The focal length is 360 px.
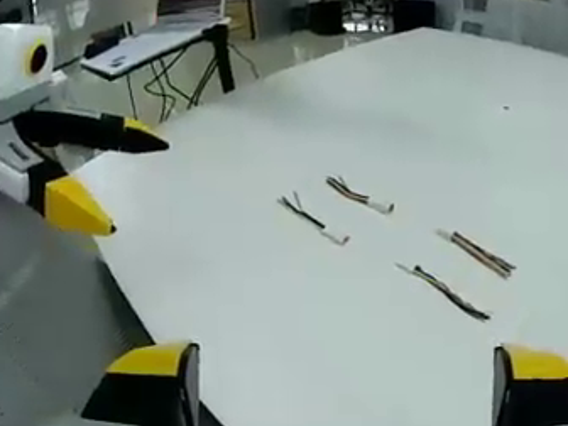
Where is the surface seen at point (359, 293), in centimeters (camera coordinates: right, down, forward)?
(5.9, 6.5, 27.7)

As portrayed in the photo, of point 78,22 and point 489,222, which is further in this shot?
point 78,22

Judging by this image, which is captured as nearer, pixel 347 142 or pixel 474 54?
pixel 347 142

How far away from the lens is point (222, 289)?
0.997ft

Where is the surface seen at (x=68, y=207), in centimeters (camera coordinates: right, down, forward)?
(-13.3, -0.2, 19.1)

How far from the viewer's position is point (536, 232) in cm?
28.3

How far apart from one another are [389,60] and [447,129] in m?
0.41

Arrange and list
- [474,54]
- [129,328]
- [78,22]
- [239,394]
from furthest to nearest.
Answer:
1. [78,22]
2. [474,54]
3. [129,328]
4. [239,394]

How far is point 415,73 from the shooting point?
685 mm

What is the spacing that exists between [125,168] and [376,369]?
0.47 m

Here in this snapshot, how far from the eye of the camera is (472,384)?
0.19m

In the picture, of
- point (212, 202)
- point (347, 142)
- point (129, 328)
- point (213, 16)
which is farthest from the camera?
point (213, 16)

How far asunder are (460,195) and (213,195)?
0.923 ft

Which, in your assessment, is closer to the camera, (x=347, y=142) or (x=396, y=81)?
(x=347, y=142)

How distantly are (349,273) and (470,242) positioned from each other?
116 mm

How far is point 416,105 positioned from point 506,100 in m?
0.18

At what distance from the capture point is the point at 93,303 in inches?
11.97

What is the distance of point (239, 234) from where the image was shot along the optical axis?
35.9cm

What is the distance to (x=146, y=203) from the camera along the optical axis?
432 millimetres

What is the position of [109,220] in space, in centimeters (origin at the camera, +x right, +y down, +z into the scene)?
(-10.7, 0.6, 19.9)

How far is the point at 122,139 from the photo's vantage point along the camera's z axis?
0.944 feet

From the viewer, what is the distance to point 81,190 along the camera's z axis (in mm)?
199

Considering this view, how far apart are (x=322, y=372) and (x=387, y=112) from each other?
43.3 centimetres
